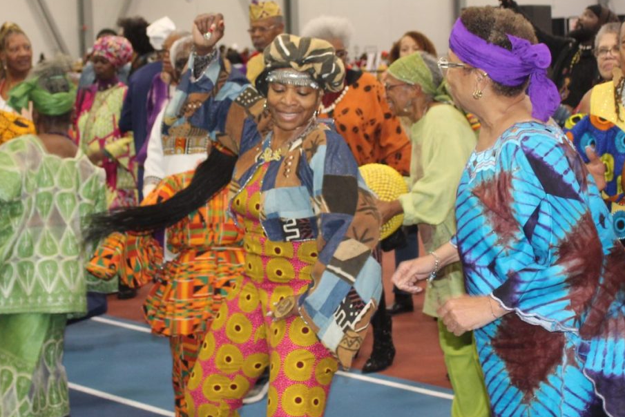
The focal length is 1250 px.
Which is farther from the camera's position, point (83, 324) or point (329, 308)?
point (83, 324)

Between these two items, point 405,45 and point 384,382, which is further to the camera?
point 405,45

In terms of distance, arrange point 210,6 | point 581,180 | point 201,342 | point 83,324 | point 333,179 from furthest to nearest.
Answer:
1. point 210,6
2. point 83,324
3. point 201,342
4. point 333,179
5. point 581,180

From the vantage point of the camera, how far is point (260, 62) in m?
6.87

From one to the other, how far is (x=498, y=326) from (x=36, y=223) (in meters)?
2.61

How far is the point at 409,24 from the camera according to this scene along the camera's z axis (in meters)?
25.8

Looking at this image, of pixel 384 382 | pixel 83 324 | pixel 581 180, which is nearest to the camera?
pixel 581 180

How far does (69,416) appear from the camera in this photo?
5.80m

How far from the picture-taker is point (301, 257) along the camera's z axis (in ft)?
13.5

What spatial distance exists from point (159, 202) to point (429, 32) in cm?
2192

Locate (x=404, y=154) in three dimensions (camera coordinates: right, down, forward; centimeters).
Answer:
(54, -32, 732)

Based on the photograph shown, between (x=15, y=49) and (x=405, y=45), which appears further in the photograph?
(x=405, y=45)

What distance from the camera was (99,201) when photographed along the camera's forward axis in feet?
18.1

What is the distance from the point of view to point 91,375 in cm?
739

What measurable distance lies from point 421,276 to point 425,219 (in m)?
1.51

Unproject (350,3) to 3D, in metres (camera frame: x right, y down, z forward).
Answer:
(0.76, -4.07, 24.86)

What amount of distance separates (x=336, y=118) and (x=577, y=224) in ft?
13.2

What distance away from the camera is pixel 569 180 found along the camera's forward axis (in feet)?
10.8

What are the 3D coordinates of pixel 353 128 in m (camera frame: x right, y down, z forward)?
(0.23, -0.46, 7.19)

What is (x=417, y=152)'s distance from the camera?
6.00 meters

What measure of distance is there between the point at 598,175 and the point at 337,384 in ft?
10.2

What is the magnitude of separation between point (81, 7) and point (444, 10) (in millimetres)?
8275

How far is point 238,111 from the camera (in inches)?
193
